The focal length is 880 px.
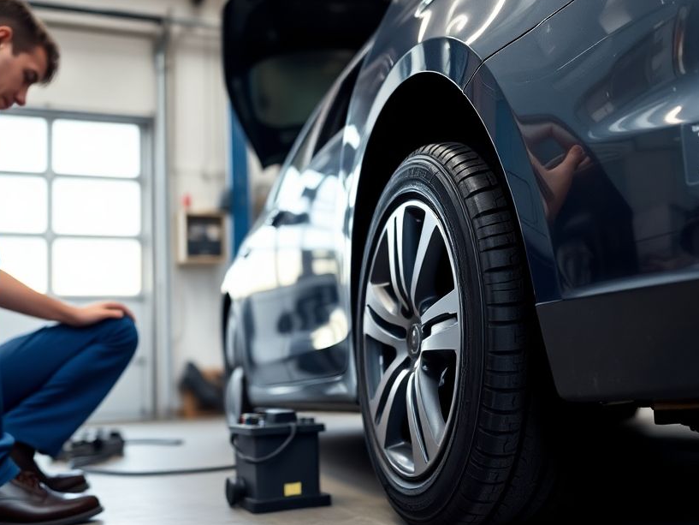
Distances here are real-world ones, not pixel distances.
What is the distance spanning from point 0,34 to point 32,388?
0.80 m

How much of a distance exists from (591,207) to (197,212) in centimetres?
729

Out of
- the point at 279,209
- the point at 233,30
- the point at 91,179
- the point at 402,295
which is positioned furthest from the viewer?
the point at 91,179

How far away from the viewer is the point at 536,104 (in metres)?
1.18

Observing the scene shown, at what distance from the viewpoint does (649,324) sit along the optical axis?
1.03 metres

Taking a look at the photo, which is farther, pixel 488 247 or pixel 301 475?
pixel 301 475

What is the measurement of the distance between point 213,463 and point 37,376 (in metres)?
1.22

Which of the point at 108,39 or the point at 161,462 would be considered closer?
the point at 161,462

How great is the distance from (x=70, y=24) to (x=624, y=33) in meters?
7.99

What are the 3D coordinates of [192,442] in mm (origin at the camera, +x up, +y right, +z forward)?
(-902, -781, 4486)

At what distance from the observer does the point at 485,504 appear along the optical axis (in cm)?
131

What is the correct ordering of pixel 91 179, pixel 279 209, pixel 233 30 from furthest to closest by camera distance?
pixel 91 179 > pixel 233 30 > pixel 279 209

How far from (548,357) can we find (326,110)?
148cm

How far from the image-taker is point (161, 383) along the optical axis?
8.20 m

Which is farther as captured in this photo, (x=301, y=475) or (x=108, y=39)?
(x=108, y=39)

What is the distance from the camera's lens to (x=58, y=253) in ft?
26.4

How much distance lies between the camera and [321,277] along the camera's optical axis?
7.05ft

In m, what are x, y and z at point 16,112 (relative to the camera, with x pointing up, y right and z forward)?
(1.32, -2.93, 8.12)

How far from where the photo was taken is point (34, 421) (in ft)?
6.76

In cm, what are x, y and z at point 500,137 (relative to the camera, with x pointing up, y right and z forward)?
(18, 22, 125)

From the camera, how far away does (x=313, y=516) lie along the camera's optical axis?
180 cm

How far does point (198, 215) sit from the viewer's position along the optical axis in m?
8.19

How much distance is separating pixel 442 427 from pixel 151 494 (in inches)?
48.5
